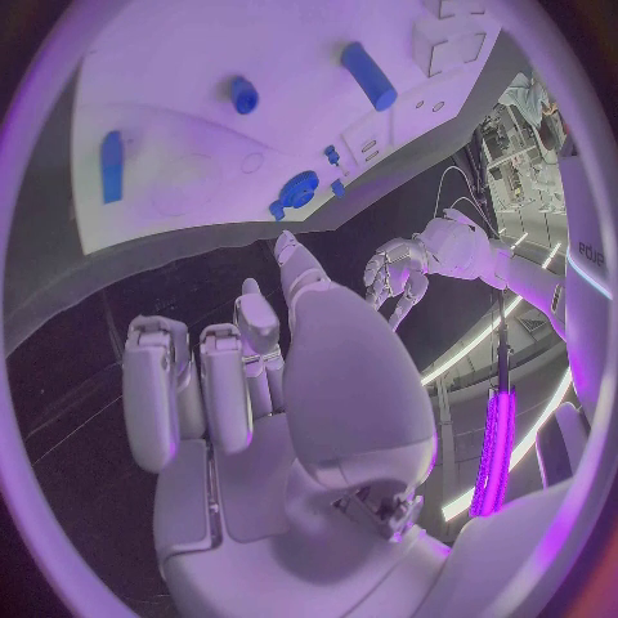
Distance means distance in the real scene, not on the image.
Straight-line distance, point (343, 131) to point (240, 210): 149 mm.
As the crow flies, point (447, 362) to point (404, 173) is 2267 mm.
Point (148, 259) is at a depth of 147 mm.
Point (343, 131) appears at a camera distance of 156 mm.
